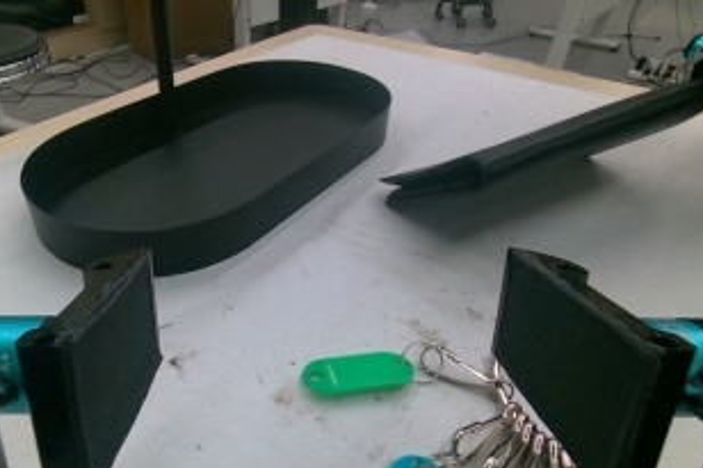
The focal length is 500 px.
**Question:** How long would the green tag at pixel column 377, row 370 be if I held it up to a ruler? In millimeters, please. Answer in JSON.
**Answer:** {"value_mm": 46}

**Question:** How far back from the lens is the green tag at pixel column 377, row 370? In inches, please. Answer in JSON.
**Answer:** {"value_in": 8.3}

